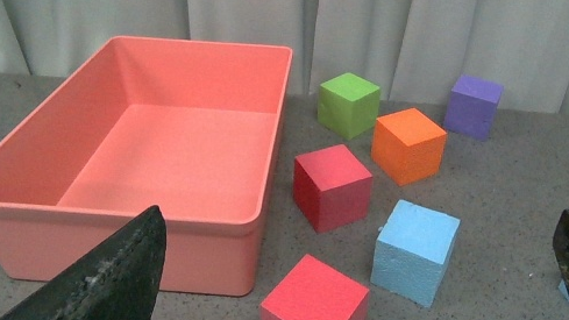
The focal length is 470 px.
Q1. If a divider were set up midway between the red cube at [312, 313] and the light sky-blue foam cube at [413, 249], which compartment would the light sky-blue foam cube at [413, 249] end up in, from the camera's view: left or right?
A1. right

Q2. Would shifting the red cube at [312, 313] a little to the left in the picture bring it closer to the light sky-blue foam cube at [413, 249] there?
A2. no

